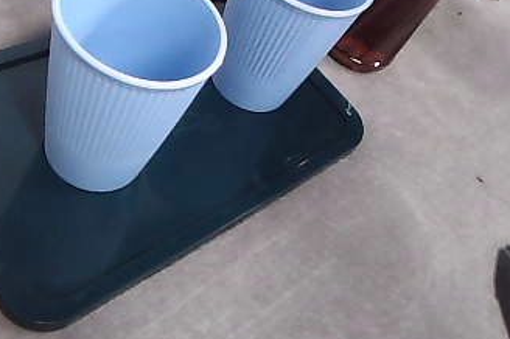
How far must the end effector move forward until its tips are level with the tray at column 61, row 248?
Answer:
20.9 centimetres
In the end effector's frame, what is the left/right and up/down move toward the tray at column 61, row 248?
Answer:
Left: 9.1 centimetres and down: 12.7 centimetres
